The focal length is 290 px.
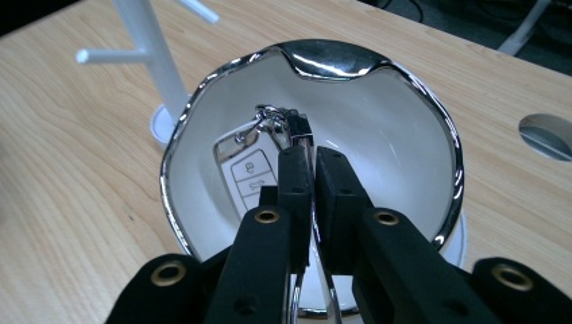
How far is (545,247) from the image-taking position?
189 millimetres

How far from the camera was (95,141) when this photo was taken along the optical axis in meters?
0.262

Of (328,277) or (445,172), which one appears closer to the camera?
(328,277)

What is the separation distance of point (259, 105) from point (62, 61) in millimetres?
305

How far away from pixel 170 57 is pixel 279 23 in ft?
0.620

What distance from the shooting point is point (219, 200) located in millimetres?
155

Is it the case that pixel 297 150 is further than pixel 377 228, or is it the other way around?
pixel 297 150

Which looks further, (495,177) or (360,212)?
(495,177)

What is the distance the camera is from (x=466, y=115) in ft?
0.837

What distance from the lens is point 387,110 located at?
13.9 centimetres

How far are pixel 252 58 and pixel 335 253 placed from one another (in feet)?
0.328

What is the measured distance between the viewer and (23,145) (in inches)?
10.40

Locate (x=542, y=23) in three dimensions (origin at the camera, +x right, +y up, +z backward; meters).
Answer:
(1.214, 0.651, -1.376)

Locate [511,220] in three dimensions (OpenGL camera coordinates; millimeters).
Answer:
(156, -41, -201)

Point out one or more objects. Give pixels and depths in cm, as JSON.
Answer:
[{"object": "stand", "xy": [151, 50], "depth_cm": 18.6}, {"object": "bowl", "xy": [412, 122], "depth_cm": 13.3}]

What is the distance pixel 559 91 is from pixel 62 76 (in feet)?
1.622

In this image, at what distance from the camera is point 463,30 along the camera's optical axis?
135.0 cm

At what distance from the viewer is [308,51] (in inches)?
4.98
